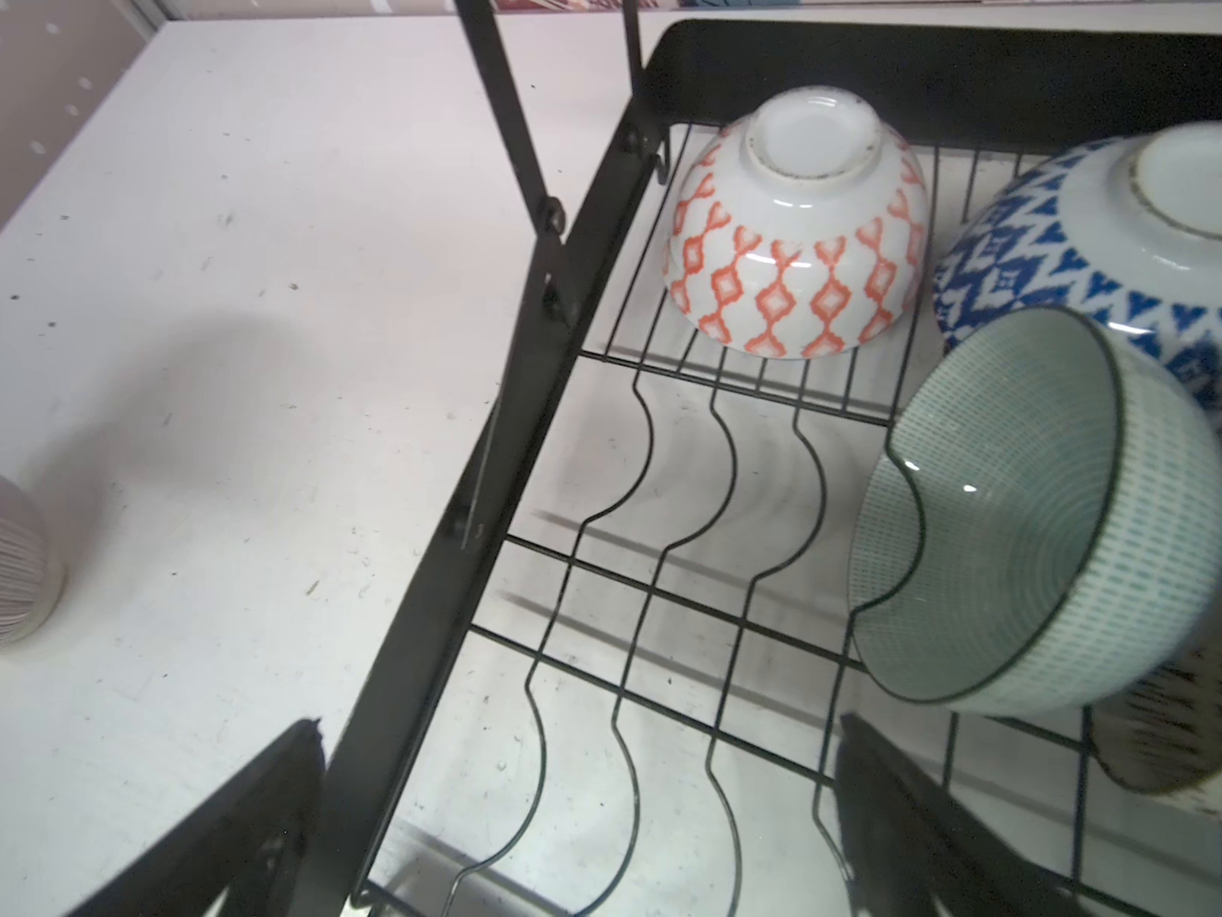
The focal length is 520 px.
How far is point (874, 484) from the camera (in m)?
0.210
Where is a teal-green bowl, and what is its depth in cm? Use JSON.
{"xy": [1025, 516], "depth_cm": 16.2}
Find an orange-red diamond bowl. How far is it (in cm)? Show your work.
Location: (794, 238)
Opposite edges: (678, 200), (926, 246)
Span in the image = sqrt((926 - 678)^2 + (246 - 200)^2) = 252 px
Actual span: about 10.0 cm
Distance = focal length * actual span / span in the image = 520 * 10.0 / 252 = 20.6 cm
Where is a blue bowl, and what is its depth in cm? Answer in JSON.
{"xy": [1136, 254], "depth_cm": 16.4}
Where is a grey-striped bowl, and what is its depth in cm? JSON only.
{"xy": [1, 556], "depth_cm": 24.0}
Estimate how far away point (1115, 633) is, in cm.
10.7
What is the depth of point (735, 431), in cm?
24.3
